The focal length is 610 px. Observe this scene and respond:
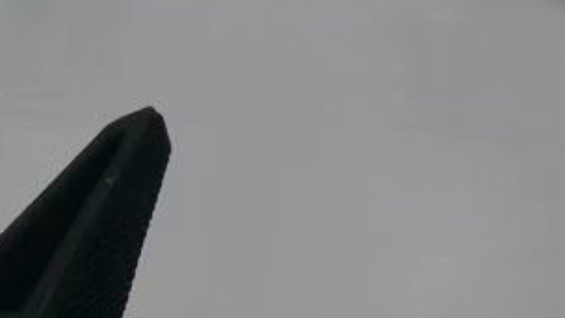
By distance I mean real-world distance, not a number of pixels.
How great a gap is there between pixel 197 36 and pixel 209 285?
0.614 ft

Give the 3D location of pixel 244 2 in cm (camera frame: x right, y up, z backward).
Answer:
(-2.5, 10.8, -42.3)

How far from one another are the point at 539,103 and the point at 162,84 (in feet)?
0.726

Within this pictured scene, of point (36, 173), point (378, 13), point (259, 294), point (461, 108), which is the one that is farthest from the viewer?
point (378, 13)

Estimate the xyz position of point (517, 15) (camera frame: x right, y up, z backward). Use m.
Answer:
(0.169, 0.102, -0.414)

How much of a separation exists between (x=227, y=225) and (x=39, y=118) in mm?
127

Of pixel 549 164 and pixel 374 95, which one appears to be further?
pixel 374 95

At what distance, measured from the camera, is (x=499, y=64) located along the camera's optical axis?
37.2 cm

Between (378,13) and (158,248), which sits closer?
(158,248)

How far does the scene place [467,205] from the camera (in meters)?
0.288

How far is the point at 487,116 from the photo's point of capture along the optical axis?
13.21 inches

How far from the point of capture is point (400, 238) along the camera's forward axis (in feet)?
0.903

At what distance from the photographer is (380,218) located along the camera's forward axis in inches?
11.16

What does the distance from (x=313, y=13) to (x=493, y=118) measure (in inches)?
5.83

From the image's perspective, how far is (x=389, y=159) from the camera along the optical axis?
0.312 m

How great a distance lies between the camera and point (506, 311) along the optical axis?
24.7cm

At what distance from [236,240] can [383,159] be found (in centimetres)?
8.9

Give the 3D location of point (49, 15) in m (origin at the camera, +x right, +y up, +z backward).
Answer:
(-0.148, 0.092, -0.406)

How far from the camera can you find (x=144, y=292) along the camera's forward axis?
10.13 inches

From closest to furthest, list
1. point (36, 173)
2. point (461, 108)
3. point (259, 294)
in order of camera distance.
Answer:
point (259, 294)
point (36, 173)
point (461, 108)

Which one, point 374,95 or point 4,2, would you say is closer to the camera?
point 374,95

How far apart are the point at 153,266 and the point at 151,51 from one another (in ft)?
0.530

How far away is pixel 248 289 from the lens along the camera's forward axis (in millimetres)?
258
